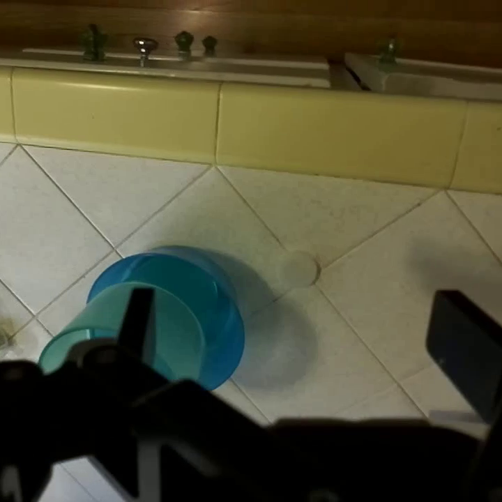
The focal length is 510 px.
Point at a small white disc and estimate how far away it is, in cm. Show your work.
Position in the image: (299, 269)
Opposite edges: (280, 269), (320, 269)
Size in the image = 320 - 280 = 40 px
Real size ~ 2.9 cm
Depth = focal length * real size / size in the image = 510 * 2.9 / 40 = 37.0 cm
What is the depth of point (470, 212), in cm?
33.7
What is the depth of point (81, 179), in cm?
39.3
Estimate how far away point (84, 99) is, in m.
0.365
